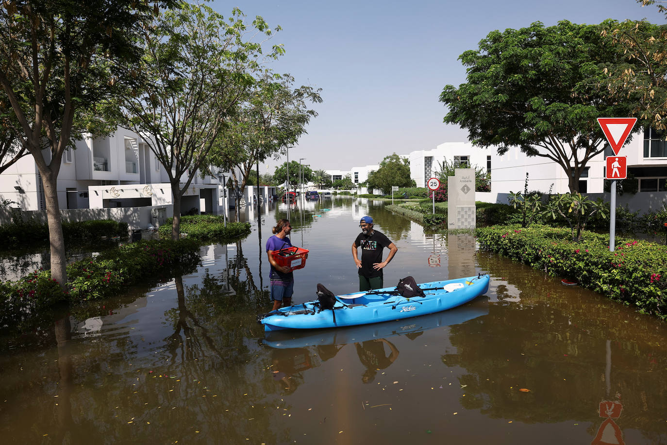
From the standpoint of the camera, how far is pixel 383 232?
68.3 ft

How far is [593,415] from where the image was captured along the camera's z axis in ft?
13.7

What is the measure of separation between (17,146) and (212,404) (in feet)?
65.2

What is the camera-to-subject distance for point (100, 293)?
9148 millimetres

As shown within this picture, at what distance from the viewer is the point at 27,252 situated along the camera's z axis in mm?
16281

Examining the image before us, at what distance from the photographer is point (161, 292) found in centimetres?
973

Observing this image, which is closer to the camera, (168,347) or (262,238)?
(168,347)

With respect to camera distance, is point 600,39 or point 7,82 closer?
point 7,82

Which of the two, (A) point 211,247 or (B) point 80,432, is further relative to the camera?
(A) point 211,247

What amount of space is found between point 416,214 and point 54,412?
1038 inches

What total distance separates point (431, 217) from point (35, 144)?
63.6 feet

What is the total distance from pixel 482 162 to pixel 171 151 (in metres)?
56.0

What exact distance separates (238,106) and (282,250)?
1254 cm

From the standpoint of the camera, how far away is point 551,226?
48.7 feet

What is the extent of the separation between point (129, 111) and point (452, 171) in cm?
3108

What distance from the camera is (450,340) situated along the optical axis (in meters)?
6.34

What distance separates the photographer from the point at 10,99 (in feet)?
25.7

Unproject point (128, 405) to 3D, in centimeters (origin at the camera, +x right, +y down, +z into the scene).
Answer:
(-231, 206, 464)

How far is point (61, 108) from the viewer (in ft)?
32.8

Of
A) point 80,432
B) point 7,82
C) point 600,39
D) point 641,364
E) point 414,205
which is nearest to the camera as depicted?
point 80,432

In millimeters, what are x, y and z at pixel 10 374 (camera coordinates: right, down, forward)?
(-4308, 2032, 5500)

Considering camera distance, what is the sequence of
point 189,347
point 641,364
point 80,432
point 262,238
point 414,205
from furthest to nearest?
point 414,205, point 262,238, point 189,347, point 641,364, point 80,432

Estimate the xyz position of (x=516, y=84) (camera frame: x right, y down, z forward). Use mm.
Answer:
(7162, -5393, 16141)
